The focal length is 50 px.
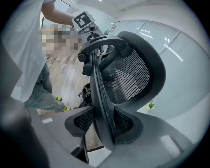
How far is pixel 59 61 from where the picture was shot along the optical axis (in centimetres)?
105.6

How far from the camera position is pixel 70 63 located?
1217 mm

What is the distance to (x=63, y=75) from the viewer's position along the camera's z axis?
0.949 metres

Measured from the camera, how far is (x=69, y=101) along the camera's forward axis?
0.770m

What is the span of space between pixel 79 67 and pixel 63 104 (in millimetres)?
1055

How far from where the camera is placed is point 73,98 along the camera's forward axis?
838 millimetres

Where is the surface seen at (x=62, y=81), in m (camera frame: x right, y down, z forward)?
(-0.892, -0.036, 0.881)

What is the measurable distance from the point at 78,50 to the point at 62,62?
3.288ft

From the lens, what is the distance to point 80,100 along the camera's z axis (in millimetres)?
880

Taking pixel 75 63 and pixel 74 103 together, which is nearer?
pixel 74 103

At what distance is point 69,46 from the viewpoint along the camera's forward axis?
1.597 meters

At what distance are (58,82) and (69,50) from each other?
4.779 ft

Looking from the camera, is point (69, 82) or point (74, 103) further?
point (69, 82)

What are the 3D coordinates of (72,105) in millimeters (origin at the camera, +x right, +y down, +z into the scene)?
(-567, 412, 761)

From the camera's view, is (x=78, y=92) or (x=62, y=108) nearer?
(x=62, y=108)

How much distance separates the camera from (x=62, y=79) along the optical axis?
0.886 m

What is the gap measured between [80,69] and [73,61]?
1.464 feet
